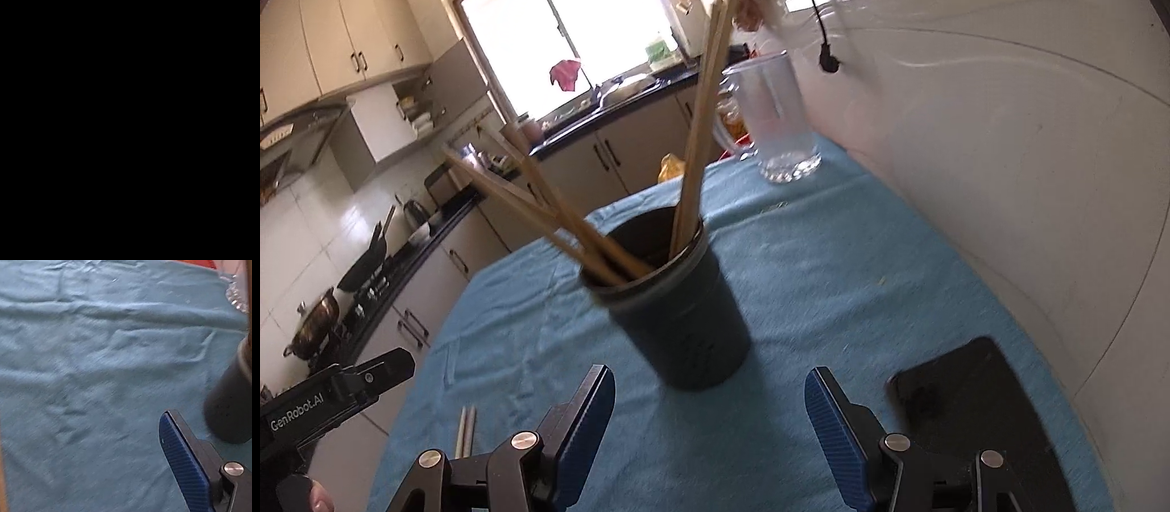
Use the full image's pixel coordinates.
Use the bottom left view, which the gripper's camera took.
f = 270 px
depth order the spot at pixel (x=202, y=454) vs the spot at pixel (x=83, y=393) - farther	spot at pixel (x=83, y=393)
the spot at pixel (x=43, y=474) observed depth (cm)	21.5
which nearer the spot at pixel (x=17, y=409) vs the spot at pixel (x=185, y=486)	spot at pixel (x=185, y=486)
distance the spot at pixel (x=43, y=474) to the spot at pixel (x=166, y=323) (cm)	26.3
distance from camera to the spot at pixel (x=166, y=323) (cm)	37.7
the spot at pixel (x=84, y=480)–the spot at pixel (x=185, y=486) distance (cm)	14.7
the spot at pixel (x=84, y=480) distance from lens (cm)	22.2
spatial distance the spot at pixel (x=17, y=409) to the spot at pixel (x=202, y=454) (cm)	20.0
